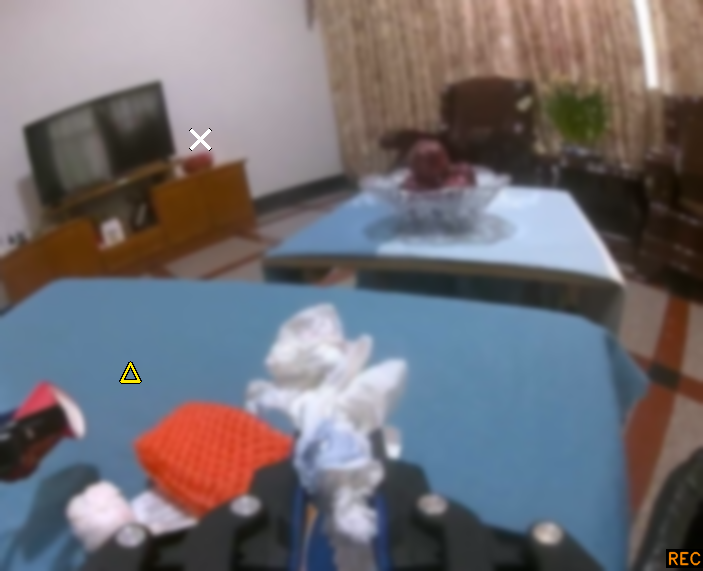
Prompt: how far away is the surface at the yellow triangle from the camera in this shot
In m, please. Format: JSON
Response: {"value_m": 0.36}

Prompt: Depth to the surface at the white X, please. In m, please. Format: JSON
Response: {"value_m": 2.89}

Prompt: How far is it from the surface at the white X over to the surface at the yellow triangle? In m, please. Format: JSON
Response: {"value_m": 3.06}

